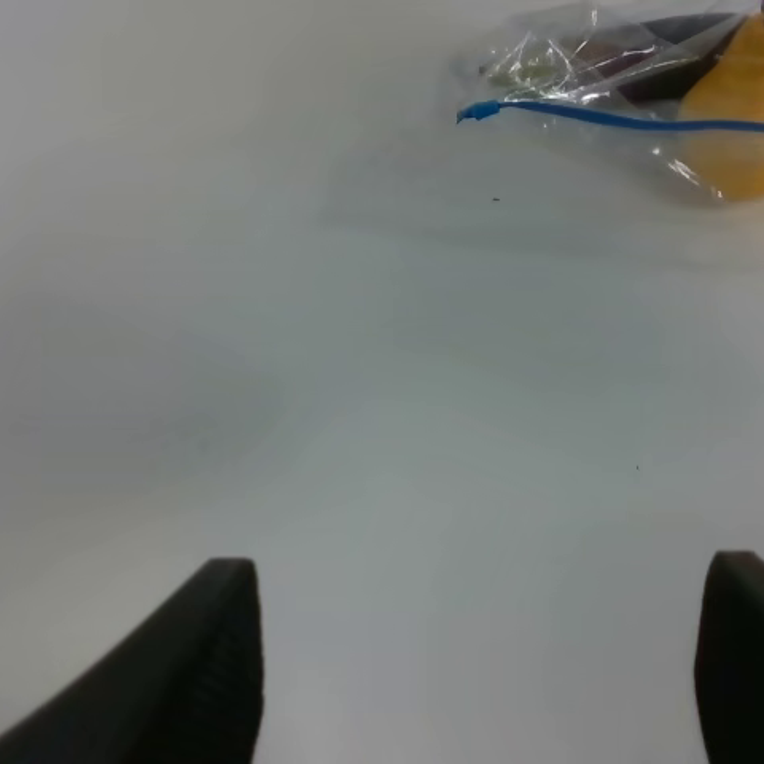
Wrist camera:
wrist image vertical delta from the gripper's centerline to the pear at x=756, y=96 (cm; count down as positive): -2.3
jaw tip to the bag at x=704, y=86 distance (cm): 40.5
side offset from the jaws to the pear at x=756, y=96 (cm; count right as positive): 13.9
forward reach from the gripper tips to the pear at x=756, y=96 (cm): 36.9
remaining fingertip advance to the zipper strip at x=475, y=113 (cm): 41.6
